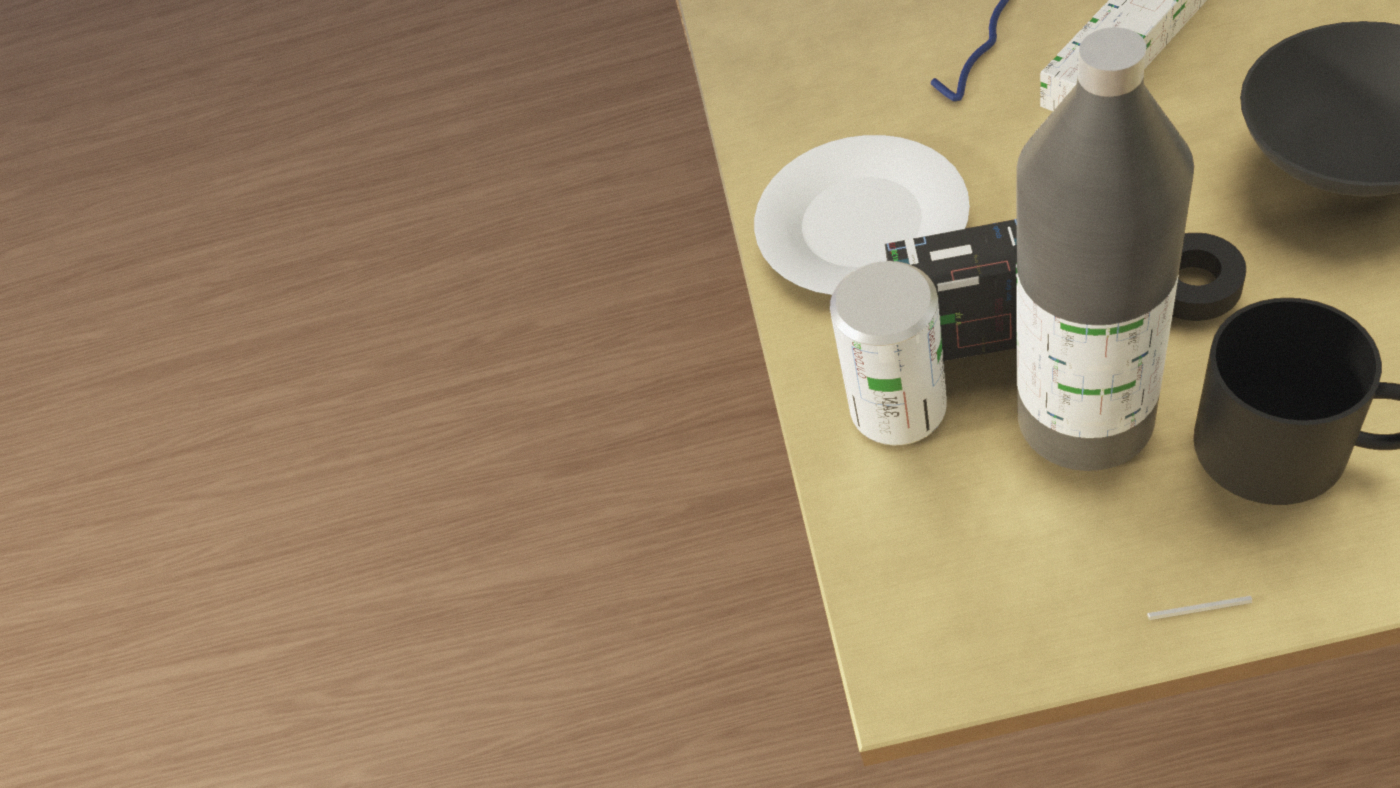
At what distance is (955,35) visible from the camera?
3.520 ft

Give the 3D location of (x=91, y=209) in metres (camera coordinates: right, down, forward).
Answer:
(-1.237, -0.375, 2.555)

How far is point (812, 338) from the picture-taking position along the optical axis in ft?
3.021

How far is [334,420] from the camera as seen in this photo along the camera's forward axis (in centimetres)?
209.9

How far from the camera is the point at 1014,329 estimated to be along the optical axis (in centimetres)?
86.1

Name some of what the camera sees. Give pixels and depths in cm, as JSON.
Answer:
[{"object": "bottle", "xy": [1098, 260], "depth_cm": 64.6}]

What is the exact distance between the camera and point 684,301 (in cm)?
208.8

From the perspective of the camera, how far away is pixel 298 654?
1.855 m

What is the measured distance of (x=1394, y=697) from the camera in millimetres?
1504

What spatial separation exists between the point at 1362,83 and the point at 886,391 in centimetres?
45.8

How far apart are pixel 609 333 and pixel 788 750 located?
2.534ft

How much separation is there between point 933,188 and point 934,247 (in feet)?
0.478

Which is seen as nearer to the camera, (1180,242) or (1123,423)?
(1180,242)

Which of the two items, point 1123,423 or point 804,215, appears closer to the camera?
point 1123,423

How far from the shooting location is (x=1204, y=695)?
1552 millimetres

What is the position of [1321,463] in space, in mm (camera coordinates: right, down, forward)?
(364, 41, 736)

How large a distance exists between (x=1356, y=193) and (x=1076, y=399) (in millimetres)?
282

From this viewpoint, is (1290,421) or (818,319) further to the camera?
(818,319)
